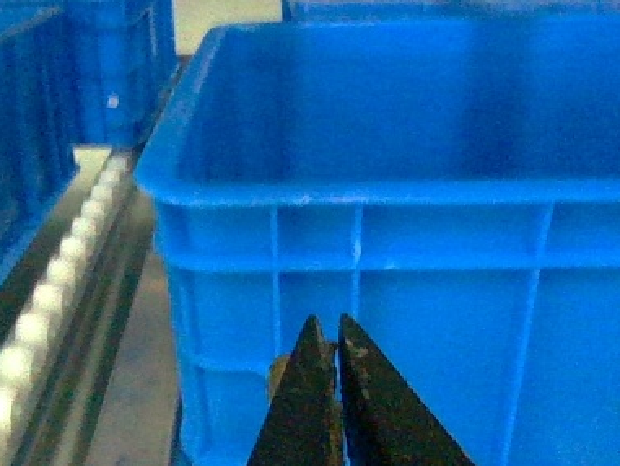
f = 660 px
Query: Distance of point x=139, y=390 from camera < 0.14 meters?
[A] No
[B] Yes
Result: [A]
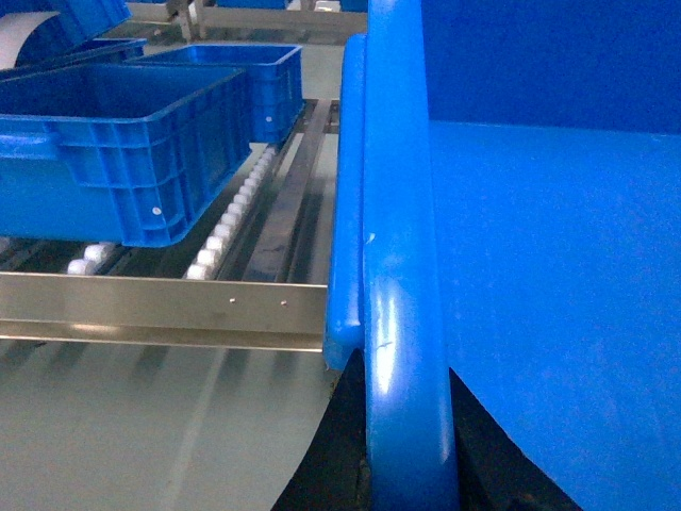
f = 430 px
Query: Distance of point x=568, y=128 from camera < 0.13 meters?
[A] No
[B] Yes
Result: [A]
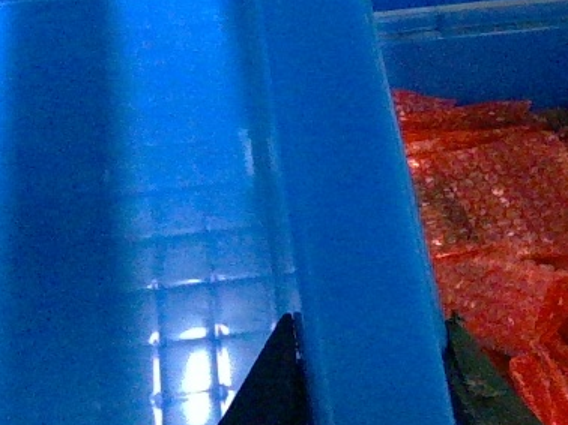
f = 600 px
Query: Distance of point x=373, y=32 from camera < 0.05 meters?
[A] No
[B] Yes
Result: [A]
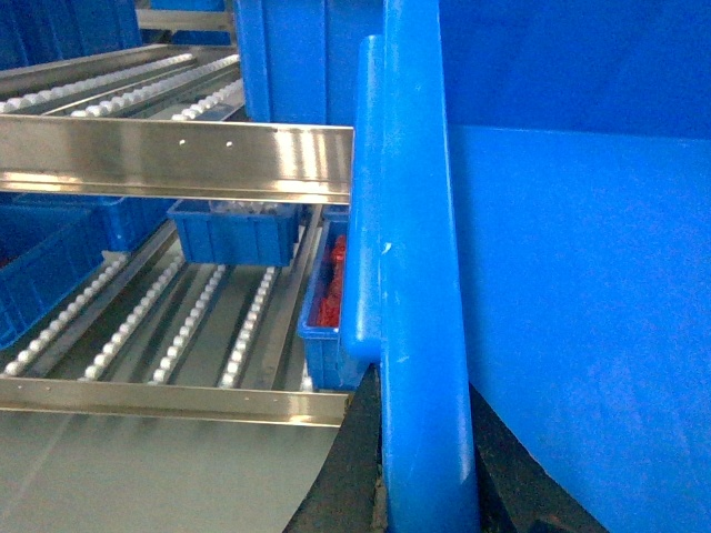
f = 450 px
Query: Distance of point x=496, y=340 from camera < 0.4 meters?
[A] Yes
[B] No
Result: [A]
